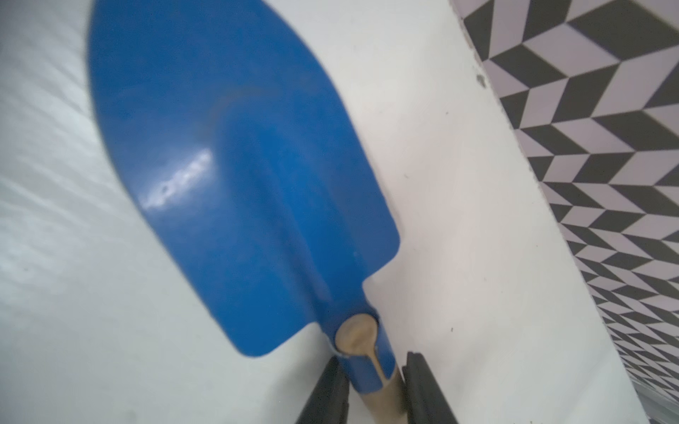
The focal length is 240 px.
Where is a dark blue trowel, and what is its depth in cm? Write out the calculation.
Pixel: (239, 230)
Edges: (158, 237), (360, 145)
Span in pixels = √((360 − 158)² + (237 − 145)²) = 222 px
Actual span ≈ 6.6 cm
Distance = focal length × actual span / span in pixels = 240 × 6.6 / 222 = 7.1 cm
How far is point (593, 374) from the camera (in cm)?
25.2
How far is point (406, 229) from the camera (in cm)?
10.7
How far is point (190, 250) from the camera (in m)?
0.066
